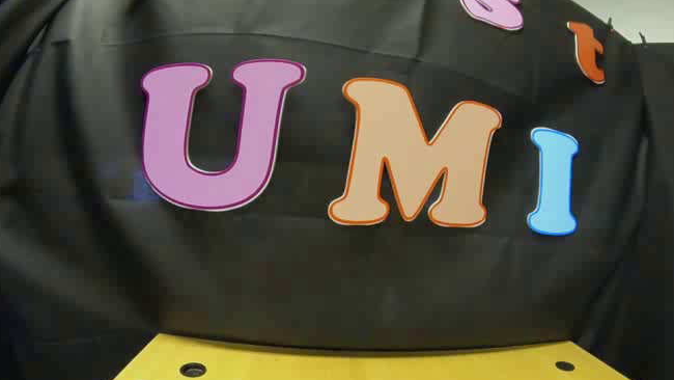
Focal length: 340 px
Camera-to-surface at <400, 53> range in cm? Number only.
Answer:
61.1
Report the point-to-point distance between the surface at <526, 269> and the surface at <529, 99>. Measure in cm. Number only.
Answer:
45.3
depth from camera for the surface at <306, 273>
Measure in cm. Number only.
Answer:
60.7
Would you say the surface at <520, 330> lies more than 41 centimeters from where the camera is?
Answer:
Yes
